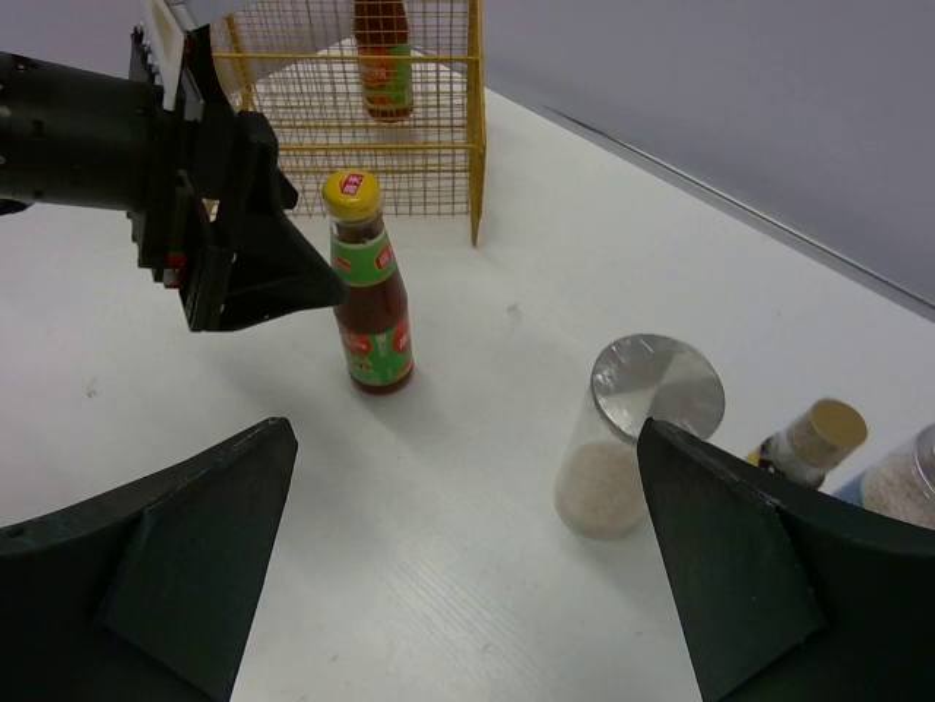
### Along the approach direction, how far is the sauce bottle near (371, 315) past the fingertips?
18.7 centimetres

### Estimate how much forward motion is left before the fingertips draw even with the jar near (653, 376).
10.1 centimetres

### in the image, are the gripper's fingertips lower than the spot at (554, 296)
Yes

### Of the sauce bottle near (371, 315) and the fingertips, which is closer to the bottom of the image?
The fingertips

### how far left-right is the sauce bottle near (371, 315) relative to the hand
Left by 6.2 centimetres

